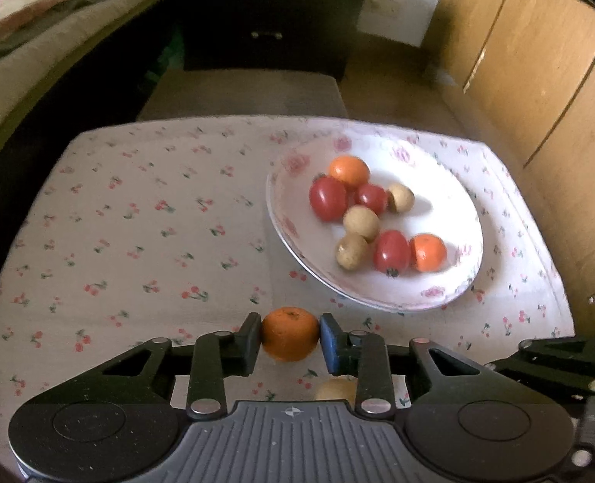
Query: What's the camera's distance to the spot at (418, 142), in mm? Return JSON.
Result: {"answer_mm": 318}
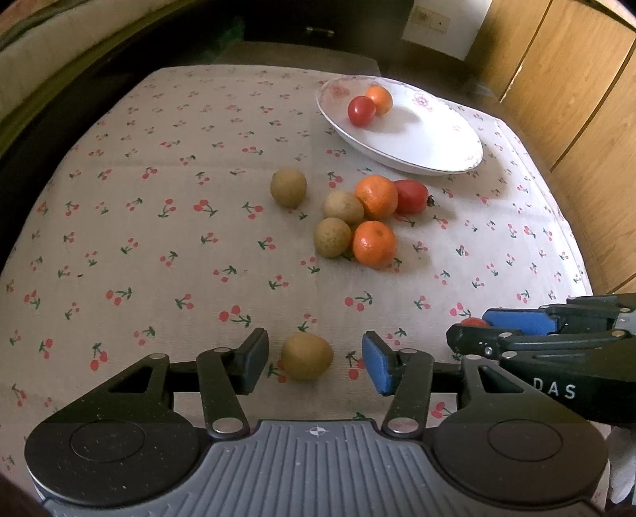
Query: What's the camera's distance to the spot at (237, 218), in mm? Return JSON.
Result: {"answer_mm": 213}
